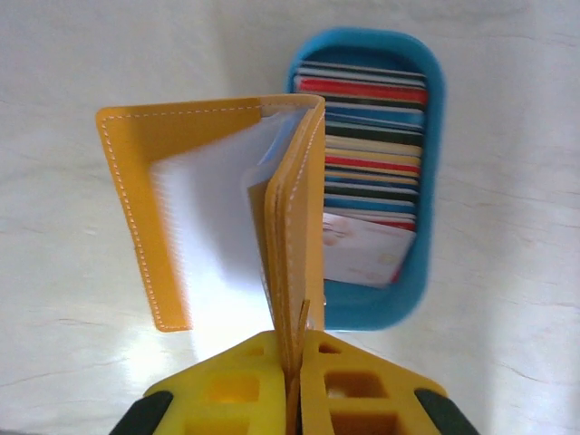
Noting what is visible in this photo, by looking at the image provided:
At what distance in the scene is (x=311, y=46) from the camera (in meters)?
0.218

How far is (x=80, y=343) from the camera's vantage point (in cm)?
26.5

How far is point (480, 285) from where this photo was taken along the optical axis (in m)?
0.286

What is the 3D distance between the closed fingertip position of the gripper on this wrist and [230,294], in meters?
0.077

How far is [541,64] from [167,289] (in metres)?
0.310

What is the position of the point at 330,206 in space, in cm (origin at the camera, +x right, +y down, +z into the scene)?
(3.0, -0.8, 23.9)

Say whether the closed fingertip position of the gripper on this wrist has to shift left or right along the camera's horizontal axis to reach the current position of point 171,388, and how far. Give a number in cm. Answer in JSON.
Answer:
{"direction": "left", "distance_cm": 2.2}

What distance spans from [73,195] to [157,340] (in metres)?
0.123

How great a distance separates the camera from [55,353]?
0.867 ft

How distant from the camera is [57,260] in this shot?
0.257 metres

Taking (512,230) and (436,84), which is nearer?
(436,84)

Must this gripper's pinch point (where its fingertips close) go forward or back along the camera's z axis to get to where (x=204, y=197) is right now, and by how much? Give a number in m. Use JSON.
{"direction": "forward", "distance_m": 0.050}

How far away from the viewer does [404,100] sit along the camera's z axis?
234mm

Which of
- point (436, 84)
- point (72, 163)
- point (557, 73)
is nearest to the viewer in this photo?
point (436, 84)

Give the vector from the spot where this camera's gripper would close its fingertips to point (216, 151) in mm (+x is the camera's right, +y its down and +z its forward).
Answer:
(-28, -60, 41)

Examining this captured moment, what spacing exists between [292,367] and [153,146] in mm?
96

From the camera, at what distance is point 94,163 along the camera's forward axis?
0.825ft

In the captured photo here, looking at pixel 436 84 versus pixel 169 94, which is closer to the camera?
pixel 436 84

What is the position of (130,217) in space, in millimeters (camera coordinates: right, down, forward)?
(-63, -1, 143)

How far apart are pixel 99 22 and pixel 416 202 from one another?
9.82 inches

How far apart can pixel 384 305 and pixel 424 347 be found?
0.230 ft

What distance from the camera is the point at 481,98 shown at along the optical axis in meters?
0.268

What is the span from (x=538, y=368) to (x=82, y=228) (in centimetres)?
38.2

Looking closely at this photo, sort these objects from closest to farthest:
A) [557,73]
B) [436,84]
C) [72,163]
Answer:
[436,84] → [72,163] → [557,73]

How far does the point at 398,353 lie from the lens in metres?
0.286

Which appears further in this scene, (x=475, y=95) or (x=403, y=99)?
(x=475, y=95)

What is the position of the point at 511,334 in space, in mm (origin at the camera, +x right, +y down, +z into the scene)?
(187, 96, 293)
